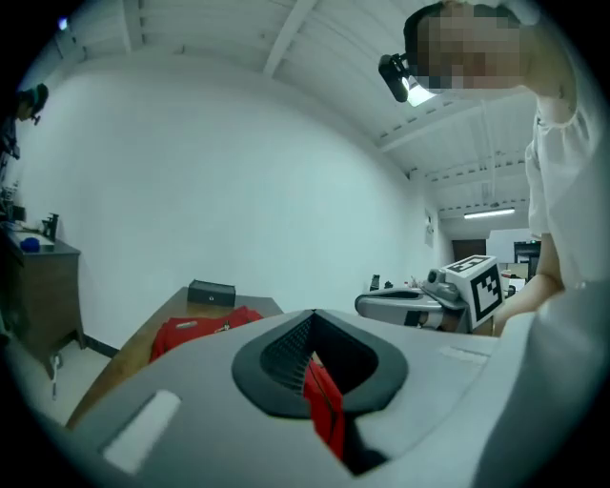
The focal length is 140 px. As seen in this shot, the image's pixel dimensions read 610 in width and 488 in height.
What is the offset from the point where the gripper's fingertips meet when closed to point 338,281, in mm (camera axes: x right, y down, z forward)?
(284, 305, 1158)

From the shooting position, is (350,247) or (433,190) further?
(433,190)

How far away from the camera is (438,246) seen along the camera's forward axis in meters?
2.288

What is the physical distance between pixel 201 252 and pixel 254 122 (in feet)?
3.442

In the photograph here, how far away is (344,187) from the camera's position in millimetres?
1318

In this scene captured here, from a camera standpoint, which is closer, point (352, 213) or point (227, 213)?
point (227, 213)

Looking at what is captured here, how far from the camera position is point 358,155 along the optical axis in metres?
1.447

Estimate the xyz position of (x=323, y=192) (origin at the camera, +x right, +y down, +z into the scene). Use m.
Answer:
(0.145, -0.435, 1.198)

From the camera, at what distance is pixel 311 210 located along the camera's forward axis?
1.137 m

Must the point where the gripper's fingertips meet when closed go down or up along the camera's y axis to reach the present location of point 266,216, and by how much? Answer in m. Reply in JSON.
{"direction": "up", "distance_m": 0.232}

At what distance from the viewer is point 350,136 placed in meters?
1.400

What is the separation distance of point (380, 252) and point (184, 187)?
6.256 ft

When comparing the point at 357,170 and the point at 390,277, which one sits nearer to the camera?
the point at 357,170

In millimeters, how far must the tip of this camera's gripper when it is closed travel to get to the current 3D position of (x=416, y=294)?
153

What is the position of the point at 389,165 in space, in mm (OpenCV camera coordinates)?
(1199, -1122, 1778)

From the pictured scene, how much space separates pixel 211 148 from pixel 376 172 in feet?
5.778

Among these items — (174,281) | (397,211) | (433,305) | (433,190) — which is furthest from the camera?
(433,190)

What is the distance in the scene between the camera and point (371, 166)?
61.03 inches

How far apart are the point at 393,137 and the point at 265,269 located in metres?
2.156

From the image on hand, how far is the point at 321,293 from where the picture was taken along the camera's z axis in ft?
3.867

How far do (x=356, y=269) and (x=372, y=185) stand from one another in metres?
0.985

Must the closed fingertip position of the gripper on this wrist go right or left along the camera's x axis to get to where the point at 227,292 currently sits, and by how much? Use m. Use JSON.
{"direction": "left", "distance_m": 0.428}

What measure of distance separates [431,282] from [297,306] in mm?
1044

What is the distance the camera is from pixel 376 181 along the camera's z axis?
157.5 cm

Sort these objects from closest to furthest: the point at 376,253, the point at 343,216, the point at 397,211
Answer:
the point at 343,216 < the point at 376,253 < the point at 397,211

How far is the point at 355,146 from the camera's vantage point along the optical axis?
4.689 feet

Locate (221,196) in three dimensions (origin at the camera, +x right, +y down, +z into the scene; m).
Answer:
(-0.552, -0.296, 0.832)
